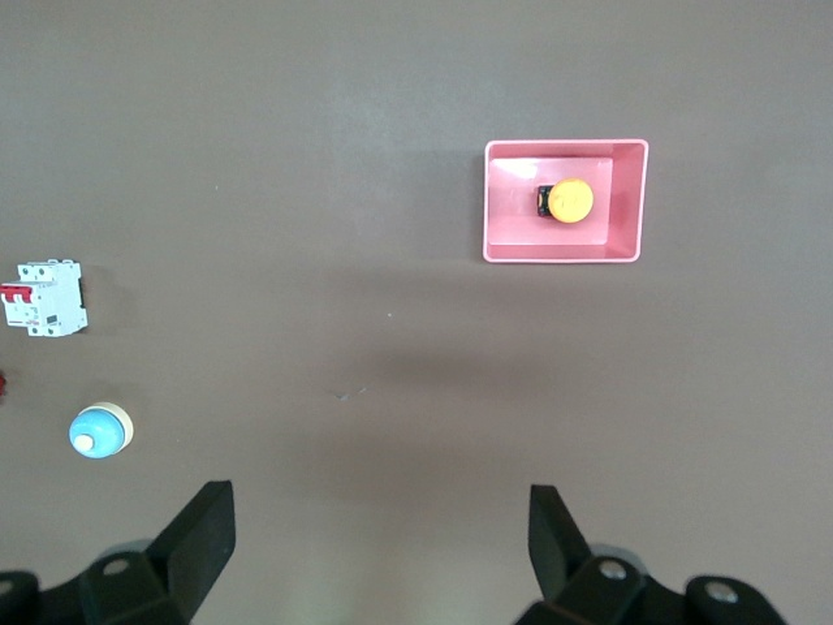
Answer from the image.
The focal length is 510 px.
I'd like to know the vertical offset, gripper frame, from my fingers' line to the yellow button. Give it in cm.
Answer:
Up by 13.1 centimetres.
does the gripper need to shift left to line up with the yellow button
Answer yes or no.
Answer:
No.
